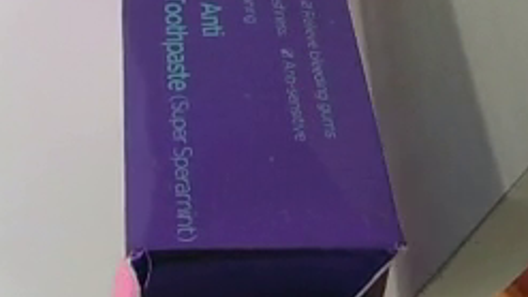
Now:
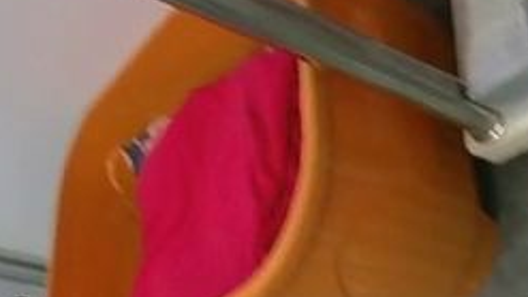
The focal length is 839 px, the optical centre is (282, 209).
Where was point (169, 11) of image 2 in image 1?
out of view
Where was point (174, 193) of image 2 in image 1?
out of view
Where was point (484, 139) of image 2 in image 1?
out of view
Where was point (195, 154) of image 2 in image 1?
out of view
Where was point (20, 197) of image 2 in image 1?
out of view
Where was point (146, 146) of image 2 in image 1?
out of view
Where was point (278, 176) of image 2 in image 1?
out of view
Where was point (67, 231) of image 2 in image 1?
out of view
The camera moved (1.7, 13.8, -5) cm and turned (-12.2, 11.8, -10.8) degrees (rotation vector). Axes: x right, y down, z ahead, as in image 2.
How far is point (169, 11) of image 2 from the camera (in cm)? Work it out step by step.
Same point in image 1: out of view, so can't triangulate
Estimated depth ≈ 65.7 cm
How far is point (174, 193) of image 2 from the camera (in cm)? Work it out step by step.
Same point in image 1: out of view, so can't triangulate
Estimated depth ≈ 69.4 cm
